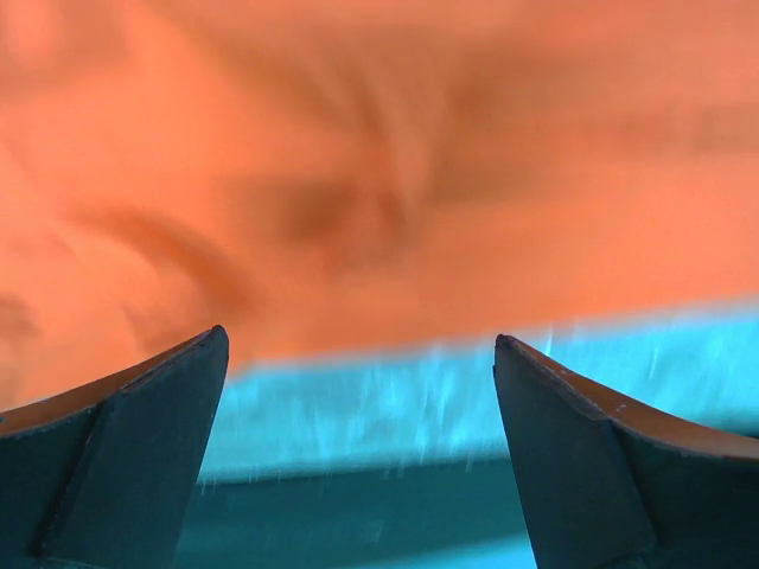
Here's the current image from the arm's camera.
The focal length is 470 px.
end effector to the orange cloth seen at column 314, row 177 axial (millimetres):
92
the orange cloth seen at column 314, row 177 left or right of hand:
left
